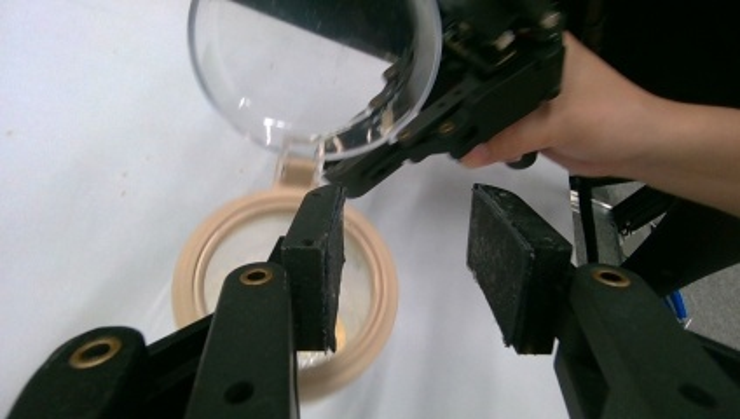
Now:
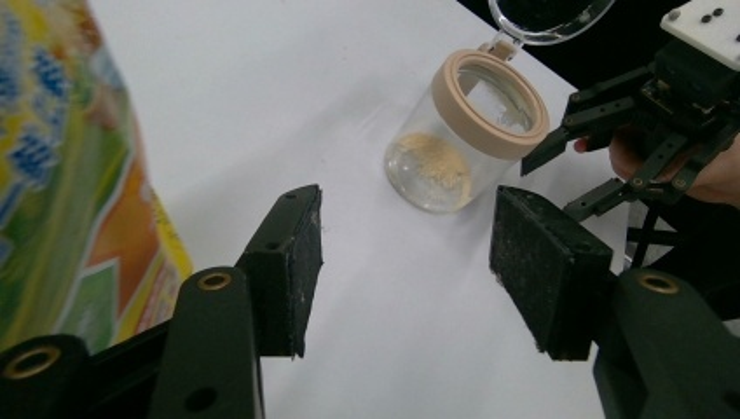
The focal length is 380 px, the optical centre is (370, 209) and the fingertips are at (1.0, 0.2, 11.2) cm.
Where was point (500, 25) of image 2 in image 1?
[277, 147]
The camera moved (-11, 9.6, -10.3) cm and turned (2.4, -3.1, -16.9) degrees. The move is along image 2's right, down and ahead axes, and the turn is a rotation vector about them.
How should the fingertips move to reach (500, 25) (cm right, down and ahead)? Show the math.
Match in image 1: (277, 147)
Lens distortion: small
Corrected for the turn = (277, 147) rotated by (-2.4, 3.1, 16.9) degrees = (318, 143)
Disparity in x = 318 - 500 = -182 px
Pixels from centre = 318 - 370 = -52 px
Depth = (focal length * move right - pixels from centre * move ahead) / disparity = (380 * (-11) - (-52) * (-10.3)) / (-182) = (-4180 - 535.6) / (-182) = -4715.6 / (-182) = 25.9 cm
Right of the camera: about 8.9 cm
Down from the camera: about -12.7 cm
From the fingertips = (right, down, depth) - fingertips = (8.9, -12.7, 25.9) - (1.0, 0.2, 11.2) = (7.9, -12.9, 14.7) cm
Between the fingers? no
